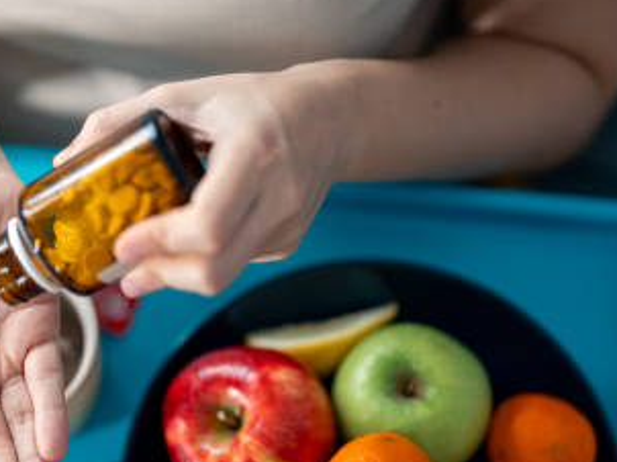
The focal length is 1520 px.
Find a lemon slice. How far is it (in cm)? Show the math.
Position in the image: (323, 336)
Edge pixels: (248, 346), (397, 313)
Size in pixels = √((397 − 248)² + (346 − 313)²) = 153 px
True size ≈ 7.6 cm
Distance = focal length × true size / size in pixels = 1520 × 7.6 / 153 = 75.5 cm
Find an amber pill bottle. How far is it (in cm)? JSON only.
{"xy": [90, 211], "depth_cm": 62.6}
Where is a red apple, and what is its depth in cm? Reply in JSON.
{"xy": [248, 430], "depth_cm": 70.4}
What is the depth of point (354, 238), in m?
0.835
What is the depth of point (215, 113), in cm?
63.8
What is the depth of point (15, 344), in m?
0.702
